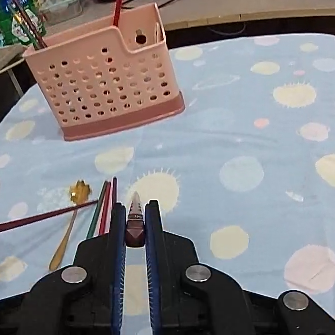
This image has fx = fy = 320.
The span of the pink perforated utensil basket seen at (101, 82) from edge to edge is 180 mm.
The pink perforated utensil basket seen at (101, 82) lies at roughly 412 mm from the camera.
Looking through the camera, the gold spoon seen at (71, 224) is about 336 mm away.
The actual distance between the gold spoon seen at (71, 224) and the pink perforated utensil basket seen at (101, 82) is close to 188 mm.
